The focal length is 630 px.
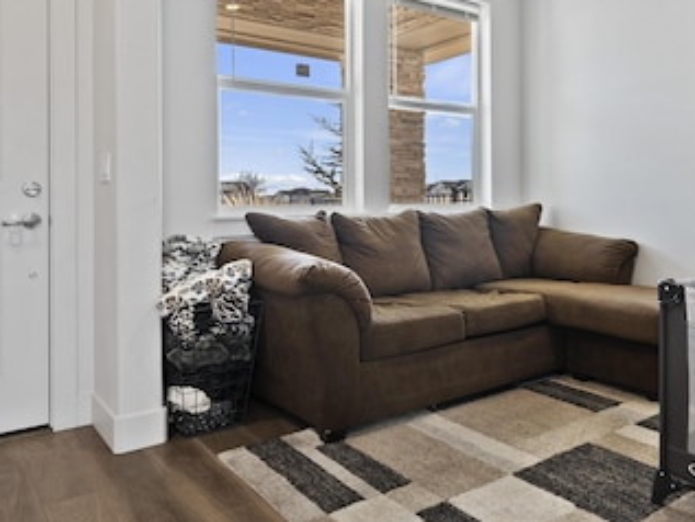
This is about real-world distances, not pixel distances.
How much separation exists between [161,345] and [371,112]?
1.82 m

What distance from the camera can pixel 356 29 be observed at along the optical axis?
3700mm

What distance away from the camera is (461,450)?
245 centimetres

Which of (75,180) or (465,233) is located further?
(465,233)

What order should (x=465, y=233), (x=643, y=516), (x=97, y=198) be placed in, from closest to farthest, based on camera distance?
1. (x=643, y=516)
2. (x=97, y=198)
3. (x=465, y=233)

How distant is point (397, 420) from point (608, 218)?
1.99 metres

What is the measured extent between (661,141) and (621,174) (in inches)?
13.2

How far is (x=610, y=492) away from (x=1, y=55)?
2.81 meters

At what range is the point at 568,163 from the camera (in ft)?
13.4

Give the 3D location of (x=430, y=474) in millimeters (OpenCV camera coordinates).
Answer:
(305, 731, 2261)

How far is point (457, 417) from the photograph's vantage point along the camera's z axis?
2.80 meters

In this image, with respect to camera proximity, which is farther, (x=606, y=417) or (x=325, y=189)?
(x=325, y=189)

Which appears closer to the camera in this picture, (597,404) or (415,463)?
(415,463)

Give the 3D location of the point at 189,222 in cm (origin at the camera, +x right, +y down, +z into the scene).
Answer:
(-75, -21, 327)

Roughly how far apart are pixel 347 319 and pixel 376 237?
90 cm

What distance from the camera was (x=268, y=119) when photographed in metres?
3.53

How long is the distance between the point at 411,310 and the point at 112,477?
4.20 feet

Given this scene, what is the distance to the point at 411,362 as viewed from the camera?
2.77m

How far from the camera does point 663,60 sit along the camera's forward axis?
3375 mm

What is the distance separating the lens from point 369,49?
12.2 feet

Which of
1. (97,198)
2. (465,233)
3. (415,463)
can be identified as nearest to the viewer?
(415,463)

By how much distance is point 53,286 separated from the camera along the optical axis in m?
2.89

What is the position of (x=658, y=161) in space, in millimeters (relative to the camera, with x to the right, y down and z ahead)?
(1849, -586, 3464)
